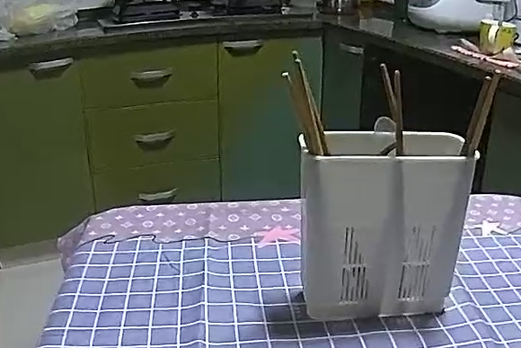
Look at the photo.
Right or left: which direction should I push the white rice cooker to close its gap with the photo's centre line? Left.
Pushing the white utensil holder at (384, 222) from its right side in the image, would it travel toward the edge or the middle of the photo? The middle.
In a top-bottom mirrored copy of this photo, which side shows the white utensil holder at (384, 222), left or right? Right.
